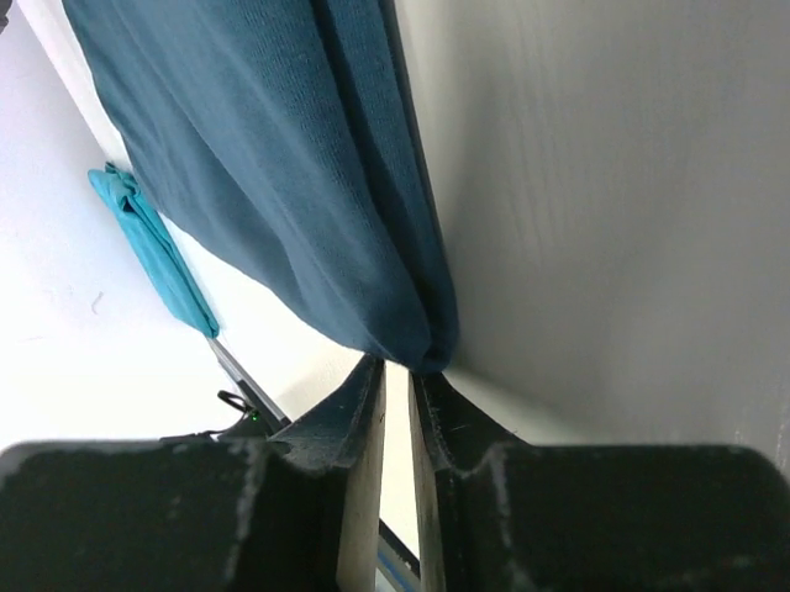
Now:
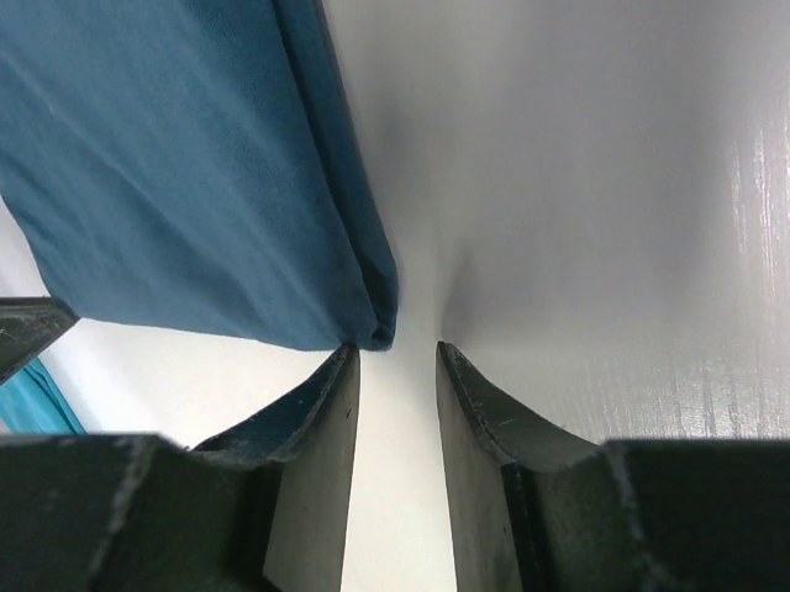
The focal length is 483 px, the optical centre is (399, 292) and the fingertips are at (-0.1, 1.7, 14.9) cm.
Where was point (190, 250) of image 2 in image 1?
[243, 199]
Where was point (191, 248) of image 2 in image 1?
[244, 198]
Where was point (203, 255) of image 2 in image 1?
[254, 209]
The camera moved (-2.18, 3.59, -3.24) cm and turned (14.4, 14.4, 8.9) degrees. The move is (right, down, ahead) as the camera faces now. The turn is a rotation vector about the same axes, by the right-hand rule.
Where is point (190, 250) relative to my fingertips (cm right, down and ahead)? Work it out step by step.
Match in image 1: (243, 199)
Lens distortion: small
With the camera's turn undone = (243, 199) rotated by (-14.4, -14.4, -8.9) degrees = (92, 356)
Shift in y = 356 - 250 = 106 px
Pixels from centre = 356 - 292 = 64 px
Depth = (focal length * move down - pixels from centre * move ahead) / shift = (483 * 3.59 - 64 * (-3.24)) / 106 = (1733.97 - (-207.36)) / 106 = 1941.33 / 106 = 18.3 cm
Right of the camera = (x - centre x) * depth / focal length = (190 - 399) * 18.3 / 483 = -7.9 cm
Down from the camera = (y - centre y) * depth / focal length = (250 - 292) * 18.3 / 483 = -1.6 cm
Offset = (right, down, depth) - fingertips = (-7.9, -1.6, 18.3) - (-0.1, 1.7, 14.9) = (-7.8, -3.3, 3.4) cm
Between the fingers? no
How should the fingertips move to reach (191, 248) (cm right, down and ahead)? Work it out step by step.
Match in image 1: (244, 198)
Lens distortion: small
With the camera's turn undone = (244, 198) rotated by (-14.4, -14.4, -8.9) degrees = (93, 355)
Shift in y = 355 - 248 = 107 px
Pixels from centre = 355 - 292 = 63 px
Depth = (focal length * move down - pixels from centre * move ahead) / shift = (483 * 3.59 - 63 * (-3.24)) / 107 = (1733.97 - (-204.12)) / 107 = 1938.09 / 107 = 18.1 cm
Right of the camera = (x - centre x) * depth / focal length = (191 - 399) * 18.1 / 483 = -7.8 cm
Down from the camera = (y - centre y) * depth / focal length = (248 - 292) * 18.1 / 483 = -1.6 cm
Offset = (right, down, depth) - fingertips = (-7.8, -1.6, 18.1) - (-0.1, 1.7, 14.9) = (-7.7, -3.3, 3.2) cm
Between the fingers? no
